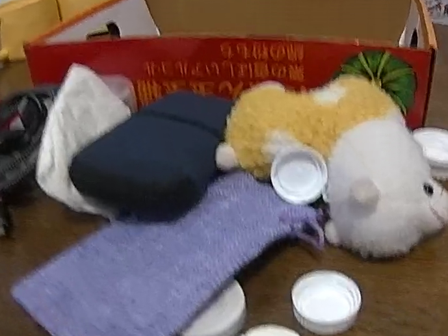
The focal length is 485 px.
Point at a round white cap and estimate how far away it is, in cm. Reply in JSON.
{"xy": [326, 301], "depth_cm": 20.6}
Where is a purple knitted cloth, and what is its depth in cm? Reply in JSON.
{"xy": [166, 271], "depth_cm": 21.9}
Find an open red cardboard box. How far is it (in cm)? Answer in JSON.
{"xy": [231, 69], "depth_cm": 33.0}
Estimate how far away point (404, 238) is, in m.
0.221
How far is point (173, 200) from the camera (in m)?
0.236
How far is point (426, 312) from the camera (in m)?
0.210
